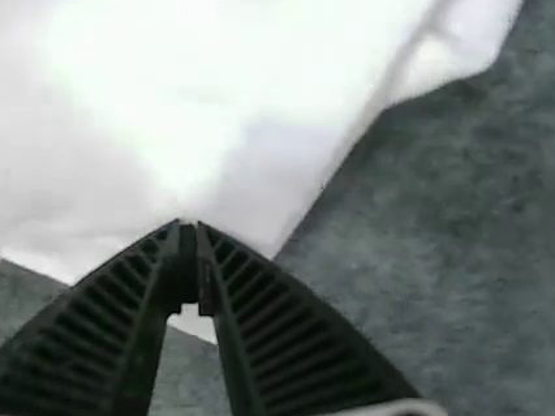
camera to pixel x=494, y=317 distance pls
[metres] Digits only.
0.162
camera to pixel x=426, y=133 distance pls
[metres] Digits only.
0.137
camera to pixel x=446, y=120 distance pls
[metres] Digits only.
0.136
